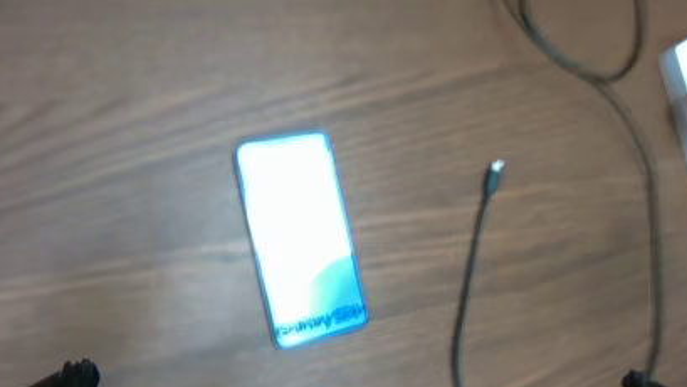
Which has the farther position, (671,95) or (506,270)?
(671,95)

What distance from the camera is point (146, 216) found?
15.69 inches

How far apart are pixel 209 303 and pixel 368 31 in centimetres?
26.5

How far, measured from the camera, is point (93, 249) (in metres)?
0.384

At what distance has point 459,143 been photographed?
0.488m

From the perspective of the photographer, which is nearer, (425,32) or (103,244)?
(103,244)

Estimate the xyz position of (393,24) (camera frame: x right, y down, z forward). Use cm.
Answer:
(4.5, -15.0, 48.9)

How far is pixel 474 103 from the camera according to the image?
500mm

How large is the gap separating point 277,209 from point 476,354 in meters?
0.208

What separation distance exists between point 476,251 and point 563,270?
0.094 meters

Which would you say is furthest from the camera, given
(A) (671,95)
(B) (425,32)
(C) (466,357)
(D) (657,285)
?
(A) (671,95)

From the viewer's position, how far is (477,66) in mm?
509

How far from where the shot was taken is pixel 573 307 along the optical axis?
0.495 meters

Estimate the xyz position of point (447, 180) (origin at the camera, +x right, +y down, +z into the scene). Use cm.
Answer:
(9.2, -1.1, 47.8)

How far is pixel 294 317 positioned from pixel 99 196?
0.164 m

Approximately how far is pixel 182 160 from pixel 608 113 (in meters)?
0.417

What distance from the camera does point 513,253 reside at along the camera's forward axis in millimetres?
485

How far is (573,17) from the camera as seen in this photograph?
1.821 feet

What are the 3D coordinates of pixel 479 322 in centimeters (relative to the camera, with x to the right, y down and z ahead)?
(11.8, 11.1, 46.3)

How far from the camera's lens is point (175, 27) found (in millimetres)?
430

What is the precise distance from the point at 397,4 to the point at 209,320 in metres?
0.315

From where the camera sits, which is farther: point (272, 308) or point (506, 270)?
point (506, 270)

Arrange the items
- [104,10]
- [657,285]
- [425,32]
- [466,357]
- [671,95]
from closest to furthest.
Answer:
[104,10] < [466,357] < [425,32] < [657,285] < [671,95]
